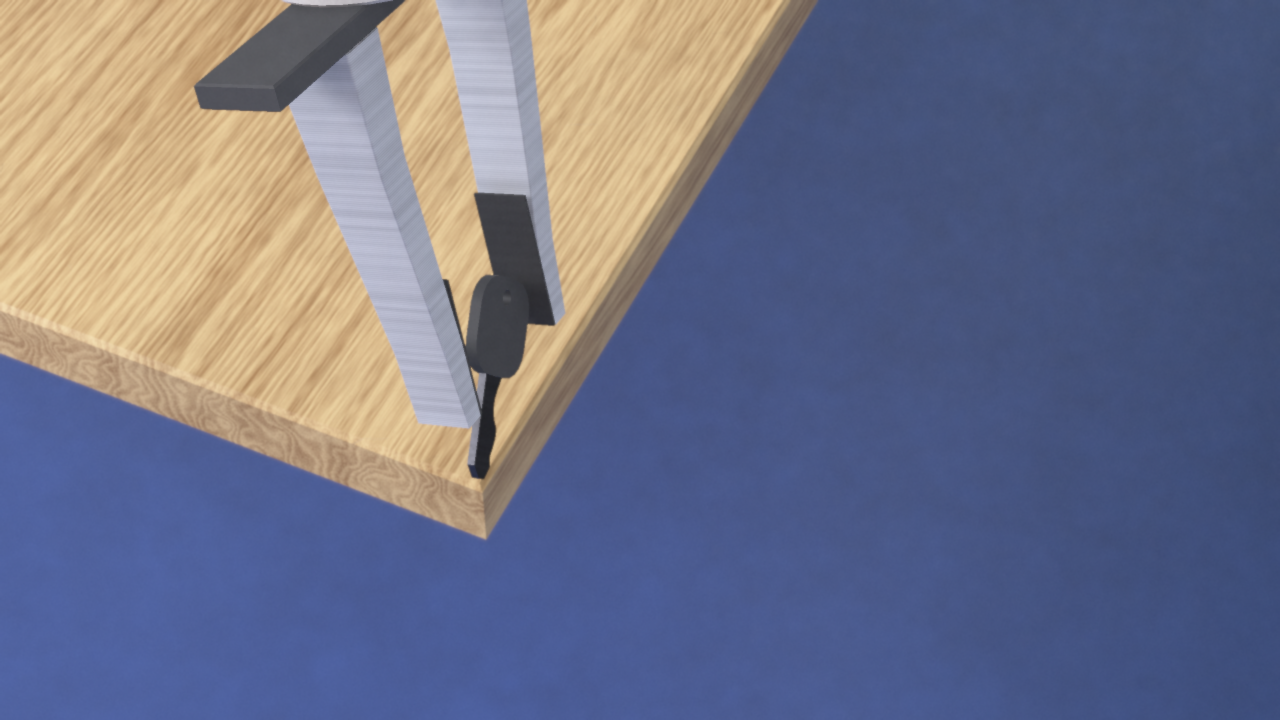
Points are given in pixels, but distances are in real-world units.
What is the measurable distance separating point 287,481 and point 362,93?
1118 mm

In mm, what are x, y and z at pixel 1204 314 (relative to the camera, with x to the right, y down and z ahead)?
(388, -31, 1717)

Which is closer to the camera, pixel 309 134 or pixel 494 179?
pixel 309 134

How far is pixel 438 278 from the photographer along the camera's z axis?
1.862 feet

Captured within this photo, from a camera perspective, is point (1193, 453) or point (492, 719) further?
point (1193, 453)

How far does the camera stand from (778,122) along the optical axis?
1836mm

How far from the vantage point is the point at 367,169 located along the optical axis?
0.54m

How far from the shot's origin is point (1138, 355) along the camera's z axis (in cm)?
169.4

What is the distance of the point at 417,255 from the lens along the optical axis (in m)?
0.56

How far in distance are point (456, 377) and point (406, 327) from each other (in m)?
0.02

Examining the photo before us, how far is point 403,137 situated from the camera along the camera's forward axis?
889 mm

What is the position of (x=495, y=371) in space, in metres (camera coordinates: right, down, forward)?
(-0.035, 0.003, 0.607)

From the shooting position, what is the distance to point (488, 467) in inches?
23.95

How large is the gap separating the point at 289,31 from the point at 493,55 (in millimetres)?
77

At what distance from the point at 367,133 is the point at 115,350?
1.044ft

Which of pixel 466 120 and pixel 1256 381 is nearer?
pixel 466 120

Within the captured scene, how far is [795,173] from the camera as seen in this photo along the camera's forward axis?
180.3 centimetres
